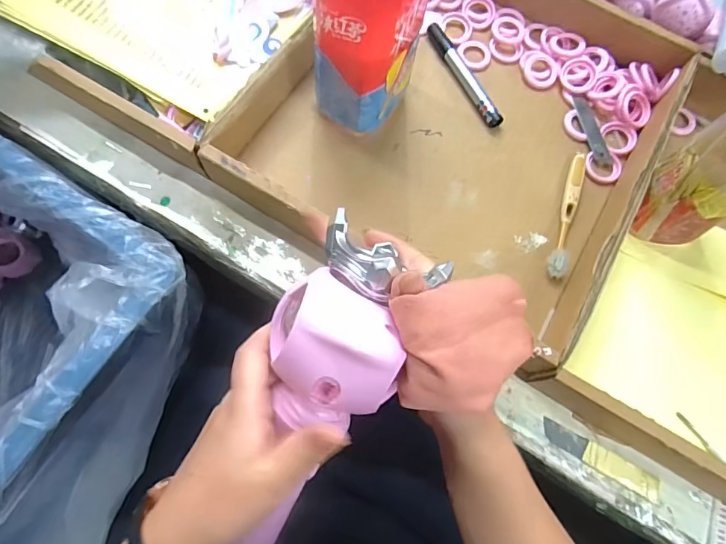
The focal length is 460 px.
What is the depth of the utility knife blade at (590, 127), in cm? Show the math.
Opposite edges: (577, 95), (606, 167)
Actual span parallel to the image plane ≈ 8.1 cm
Span in the image = √((606 - 577)² + (167 - 95)²) = 78 px
Distance from the camera = focal length · actual span / span in the image = 460 · 8.1 / 78 = 47.8 cm
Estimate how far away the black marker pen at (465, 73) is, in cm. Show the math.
Opposite edges: (429, 25), (498, 126)
Actual span parallel to the image plane ≈ 13.0 cm
Span in the image = √((498 - 429)² + (126 - 25)²) = 122 px
Distance from the camera = focal length · actual span / span in the image = 460 · 13.0 / 122 = 49.0 cm
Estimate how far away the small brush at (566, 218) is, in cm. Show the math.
Opposite edges: (580, 152), (554, 280)
Actual span parallel to the image plane ≈ 12.6 cm
Span in the image = √((580 - 554)² + (280 - 152)²) = 131 px
Distance from the camera = focal length · actual span / span in the image = 460 · 12.6 / 131 = 44.2 cm
